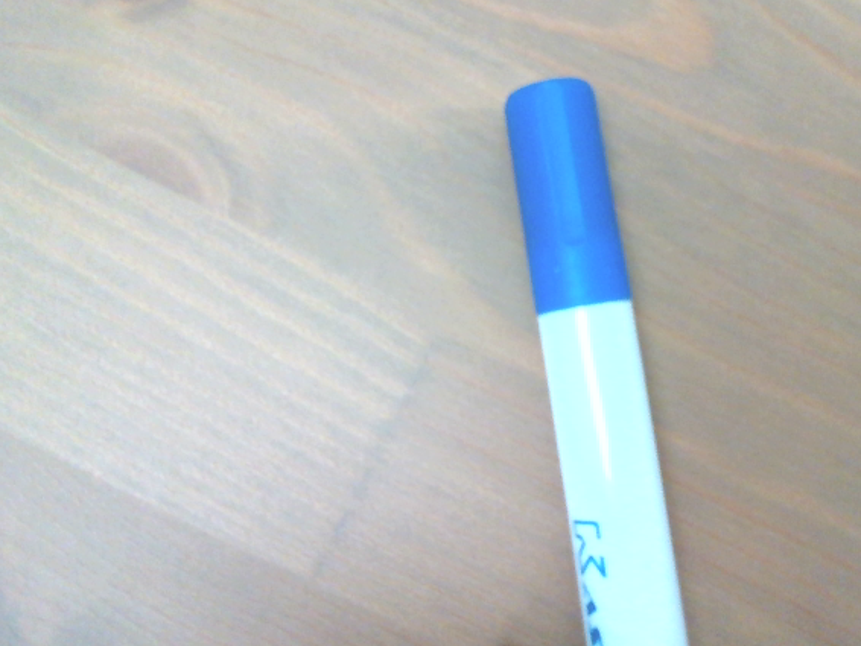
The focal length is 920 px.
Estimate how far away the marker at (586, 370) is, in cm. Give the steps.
Physical size: about 1.4 cm
Endpoints: (547, 376), (640, 362)
Size in pixels = sqrt((640 - 547)^2 + (376 - 362)^2) = 94 px
Distance from the camera = focal length * physical size / size in pixels = 920 * 1.4 / 94 = 13.7 cm
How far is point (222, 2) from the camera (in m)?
0.153
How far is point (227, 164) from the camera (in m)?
0.150
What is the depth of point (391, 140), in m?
0.152
